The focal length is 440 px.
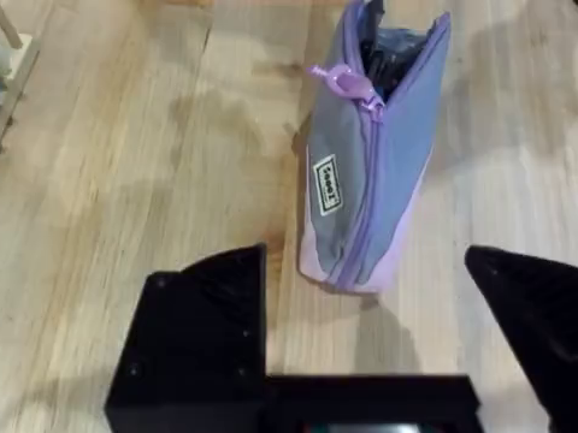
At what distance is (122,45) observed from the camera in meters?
0.378

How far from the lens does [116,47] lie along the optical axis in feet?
1.235

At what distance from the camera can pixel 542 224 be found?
0.385 meters

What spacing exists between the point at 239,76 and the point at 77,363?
0.862 ft

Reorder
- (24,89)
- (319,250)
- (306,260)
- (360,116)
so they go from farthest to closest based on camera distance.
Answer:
(24,89) > (306,260) > (319,250) > (360,116)

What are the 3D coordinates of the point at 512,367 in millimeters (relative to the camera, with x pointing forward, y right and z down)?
(334, 166, 113)

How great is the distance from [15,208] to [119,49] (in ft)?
0.533

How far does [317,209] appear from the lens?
30.6cm

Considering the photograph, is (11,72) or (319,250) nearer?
(319,250)

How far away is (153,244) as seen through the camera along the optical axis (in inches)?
12.57

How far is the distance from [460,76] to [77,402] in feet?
1.390

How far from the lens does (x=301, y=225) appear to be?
34.6 centimetres

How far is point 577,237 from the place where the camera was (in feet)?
1.267

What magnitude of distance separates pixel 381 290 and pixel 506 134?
0.669 feet

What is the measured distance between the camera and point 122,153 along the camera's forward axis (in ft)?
1.119

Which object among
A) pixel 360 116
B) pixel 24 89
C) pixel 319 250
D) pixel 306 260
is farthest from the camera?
pixel 24 89

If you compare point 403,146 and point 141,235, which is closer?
point 403,146

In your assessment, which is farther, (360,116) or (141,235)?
(141,235)

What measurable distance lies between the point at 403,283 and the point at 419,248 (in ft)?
0.109

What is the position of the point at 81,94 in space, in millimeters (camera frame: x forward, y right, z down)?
(354, -171, -100)

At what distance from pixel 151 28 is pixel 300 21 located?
5.49 inches

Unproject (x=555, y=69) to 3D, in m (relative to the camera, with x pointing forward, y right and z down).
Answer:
(0.457, 0.269, -0.149)

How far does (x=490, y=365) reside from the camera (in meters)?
0.332
